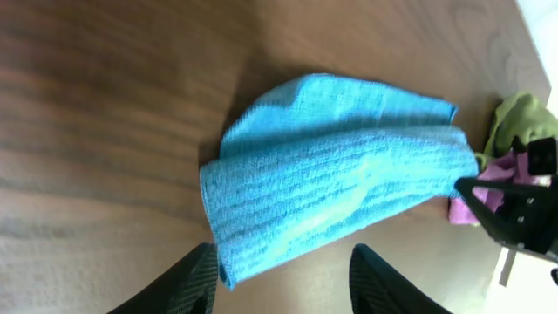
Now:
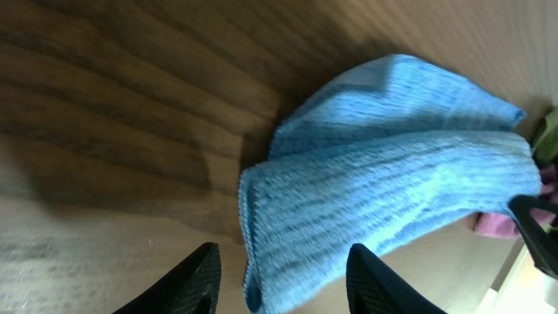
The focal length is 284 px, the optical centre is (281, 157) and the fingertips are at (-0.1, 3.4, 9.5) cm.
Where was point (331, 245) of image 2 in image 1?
[272, 218]
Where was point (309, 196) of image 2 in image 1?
[249, 181]
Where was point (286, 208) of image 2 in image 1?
[231, 190]
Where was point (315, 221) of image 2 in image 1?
[256, 200]
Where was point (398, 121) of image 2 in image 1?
[331, 124]
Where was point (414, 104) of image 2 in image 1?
[343, 109]
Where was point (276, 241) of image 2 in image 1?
[228, 217]
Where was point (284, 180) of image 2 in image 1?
[227, 171]
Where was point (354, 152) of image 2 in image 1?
[286, 148]
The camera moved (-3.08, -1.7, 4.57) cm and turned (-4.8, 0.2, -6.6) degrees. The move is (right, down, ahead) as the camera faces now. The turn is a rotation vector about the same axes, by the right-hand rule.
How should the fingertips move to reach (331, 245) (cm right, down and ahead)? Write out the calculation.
In image 1: (272, 218)
Lens distortion: small
Without the rotation = (272, 218) rotated by (4.8, -0.2, 6.6) degrees = (266, 192)
Shift in x = 266 - 331 = -65 px
Pixels from centre = 266 - 281 = -15 px
Depth = (focal length * move right - pixels from centre * move ahead) / shift = (284 * (-3.08) - (-15) * 4.57) / (-65) = (-874.72 - (-68.55)) / (-65) = -806.17 / (-65) = 12.4 cm
Right of the camera = (x - centre x) * depth / focal length = (331 - 281) * 12.4 / 284 = 2.2 cm
Down from the camera = (y - centre y) * depth / focal length = (245 - 157) * 12.4 / 284 = 3.8 cm
From the fingertips = (right, down, depth) - fingertips = (2.2, 3.8, 12.4) - (-0.1, 3.4, 9.5) = (2.3, 0.4, 2.9) cm
Would closing now pinch that exact spot? no
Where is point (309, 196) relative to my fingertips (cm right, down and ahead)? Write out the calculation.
In image 1: (249, 181)
Lens distortion: small
Without the rotation = (249, 181) rotated by (4.8, -0.2, 6.6) degrees = (247, 153)
Shift in x = 247 - 309 = -62 px
Pixels from centre = 247 - 281 = -34 px
Depth = (focal length * move right - pixels from centre * move ahead) / shift = (284 * (-3.08) - (-34) * 4.57) / (-62) = (-874.72 - (-155.38)) / (-62) = -719.34 / (-62) = 11.6 cm
Right of the camera = (x - centre x) * depth / focal length = (309 - 281) * 11.6 / 284 = 1.1 cm
Down from the camera = (y - centre y) * depth / focal length = (196 - 157) * 11.6 / 284 = 1.6 cm
From the fingertips = (right, down, depth) - fingertips = (1.1, 1.6, 11.6) - (-0.1, 3.4, 9.5) = (1.2, -1.8, 2.1) cm
Would closing now pinch that exact spot? no
